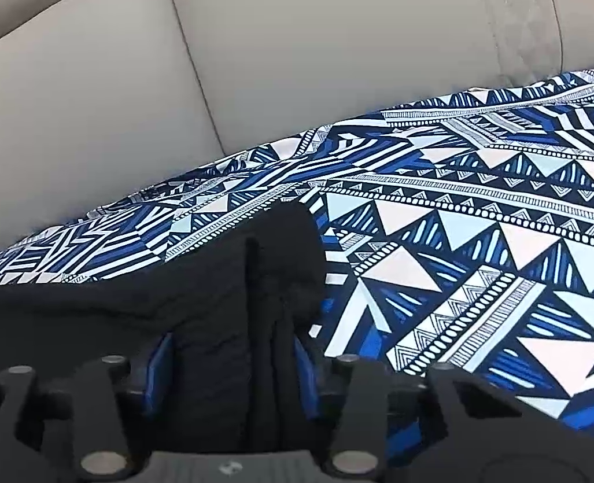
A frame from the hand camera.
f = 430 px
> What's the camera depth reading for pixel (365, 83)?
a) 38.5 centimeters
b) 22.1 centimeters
a) 38.5 centimeters
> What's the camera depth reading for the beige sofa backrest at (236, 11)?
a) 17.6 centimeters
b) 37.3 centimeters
b) 37.3 centimeters
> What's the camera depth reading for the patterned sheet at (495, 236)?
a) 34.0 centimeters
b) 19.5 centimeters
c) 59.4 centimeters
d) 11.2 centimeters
b) 19.5 centimeters
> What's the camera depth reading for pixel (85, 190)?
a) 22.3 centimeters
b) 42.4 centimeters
b) 42.4 centimeters
